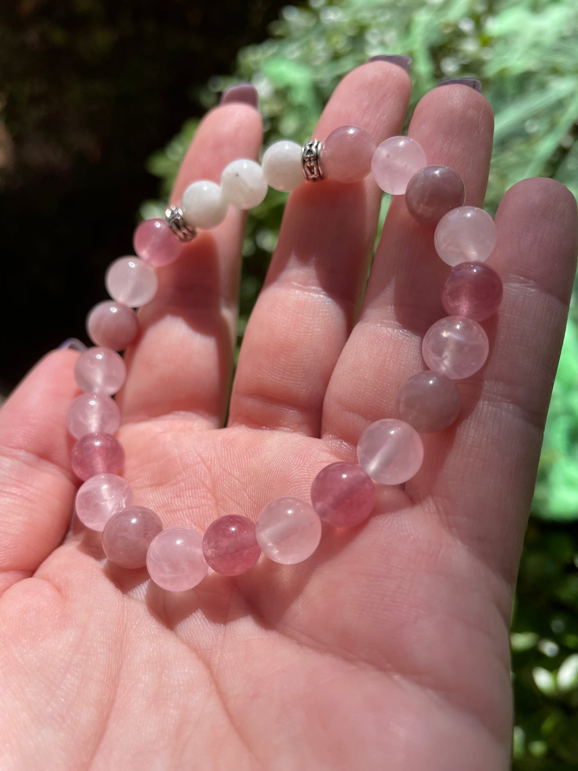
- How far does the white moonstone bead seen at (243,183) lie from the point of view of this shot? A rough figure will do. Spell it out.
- thirteen centimetres
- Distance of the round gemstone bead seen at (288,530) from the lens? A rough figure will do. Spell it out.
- ten centimetres
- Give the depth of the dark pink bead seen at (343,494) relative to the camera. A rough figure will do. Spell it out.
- ten centimetres
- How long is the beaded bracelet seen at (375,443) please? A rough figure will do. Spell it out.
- seven centimetres
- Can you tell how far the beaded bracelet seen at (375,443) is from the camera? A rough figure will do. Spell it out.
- eleven centimetres
